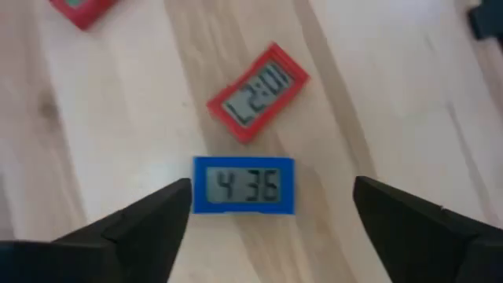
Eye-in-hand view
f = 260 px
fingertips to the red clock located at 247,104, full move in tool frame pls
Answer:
1.4 cm left, 2.2 cm up, 7.0 cm forward
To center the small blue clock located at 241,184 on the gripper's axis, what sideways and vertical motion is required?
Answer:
1.7 cm left, 2.3 cm down
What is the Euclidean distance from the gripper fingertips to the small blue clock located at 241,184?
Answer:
Approximately 5.3 cm
